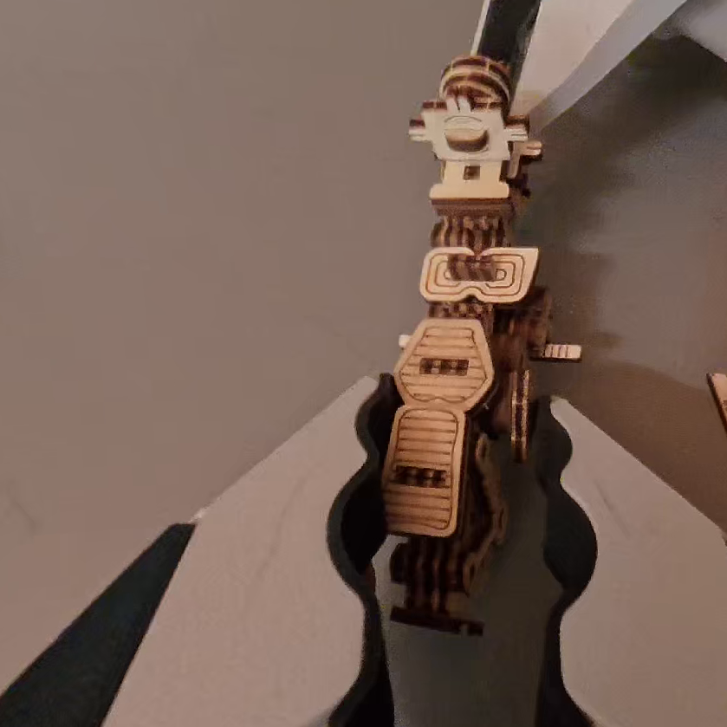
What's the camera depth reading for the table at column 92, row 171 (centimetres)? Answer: 23.9 cm
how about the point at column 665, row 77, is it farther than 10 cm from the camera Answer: yes
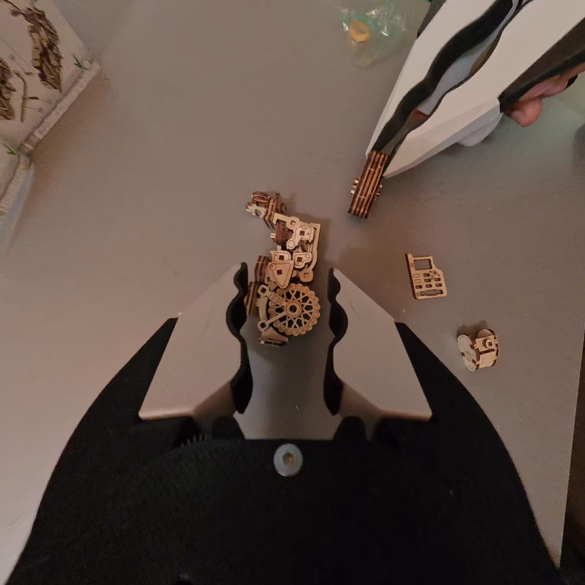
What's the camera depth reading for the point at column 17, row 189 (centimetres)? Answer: 16.0 cm
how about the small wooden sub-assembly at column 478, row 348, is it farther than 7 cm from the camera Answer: yes
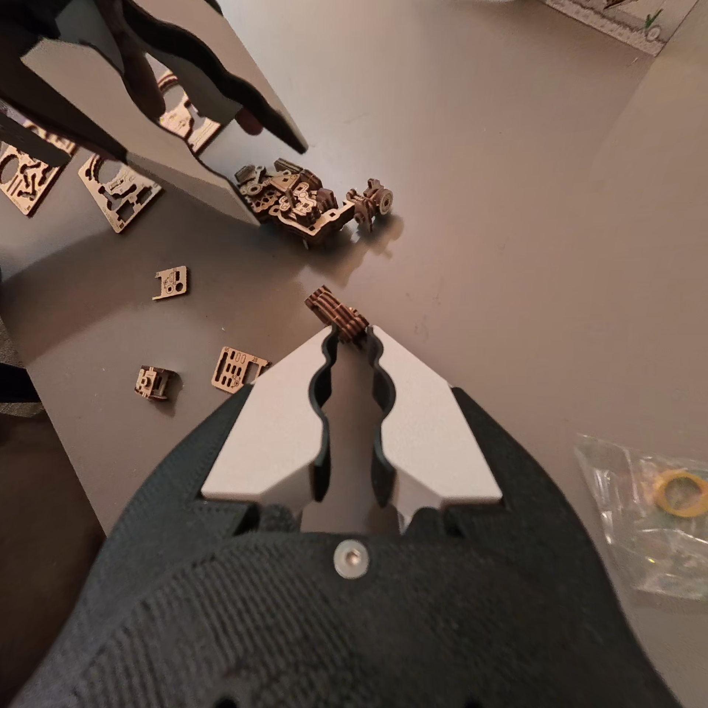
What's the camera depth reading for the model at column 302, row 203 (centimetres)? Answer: 17.4 cm
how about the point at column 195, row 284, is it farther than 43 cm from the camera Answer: no
